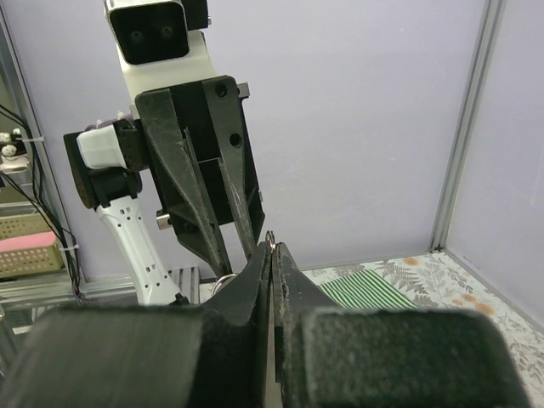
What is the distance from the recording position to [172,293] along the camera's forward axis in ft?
1.84

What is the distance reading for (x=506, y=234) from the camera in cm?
80.0

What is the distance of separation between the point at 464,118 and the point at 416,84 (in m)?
0.17

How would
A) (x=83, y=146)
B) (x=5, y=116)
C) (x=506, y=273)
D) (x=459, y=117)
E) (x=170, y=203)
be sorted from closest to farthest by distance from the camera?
(x=170, y=203)
(x=83, y=146)
(x=5, y=116)
(x=506, y=273)
(x=459, y=117)

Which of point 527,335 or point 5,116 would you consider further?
point 527,335

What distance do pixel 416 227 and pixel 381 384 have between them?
1.06 metres

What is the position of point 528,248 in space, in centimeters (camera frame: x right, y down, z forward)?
(57.4, 9.3, 74.6)

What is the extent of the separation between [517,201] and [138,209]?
32.17 inches

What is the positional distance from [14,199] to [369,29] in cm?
129.7

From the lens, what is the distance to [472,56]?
0.81 metres

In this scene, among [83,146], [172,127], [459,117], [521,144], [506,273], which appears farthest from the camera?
[459,117]

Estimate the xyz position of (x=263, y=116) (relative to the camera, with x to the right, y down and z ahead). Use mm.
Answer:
(-28, -211, 771)

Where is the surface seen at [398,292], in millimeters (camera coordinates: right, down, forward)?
(293, 203, 790)

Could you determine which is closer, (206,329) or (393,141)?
(206,329)

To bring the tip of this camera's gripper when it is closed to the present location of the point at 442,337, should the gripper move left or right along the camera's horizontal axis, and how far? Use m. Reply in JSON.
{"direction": "right", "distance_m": 0.017}

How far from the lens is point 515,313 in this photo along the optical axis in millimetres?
749

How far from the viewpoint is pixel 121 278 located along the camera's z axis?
0.86 metres

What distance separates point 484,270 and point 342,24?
2.366 feet

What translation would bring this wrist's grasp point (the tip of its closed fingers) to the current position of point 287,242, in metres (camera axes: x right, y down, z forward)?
(0.036, 0.079, 0.781)

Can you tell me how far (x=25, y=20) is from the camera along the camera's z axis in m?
0.61

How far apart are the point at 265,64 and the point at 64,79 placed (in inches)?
16.18

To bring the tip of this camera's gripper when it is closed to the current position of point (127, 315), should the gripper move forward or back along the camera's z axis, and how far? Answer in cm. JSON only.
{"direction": "back", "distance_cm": 11.5}

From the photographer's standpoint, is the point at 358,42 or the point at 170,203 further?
the point at 358,42

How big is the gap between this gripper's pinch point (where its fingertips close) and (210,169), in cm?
10.1

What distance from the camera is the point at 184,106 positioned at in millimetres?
210

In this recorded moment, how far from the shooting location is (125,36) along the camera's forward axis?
19.0cm

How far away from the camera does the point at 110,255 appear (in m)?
0.84
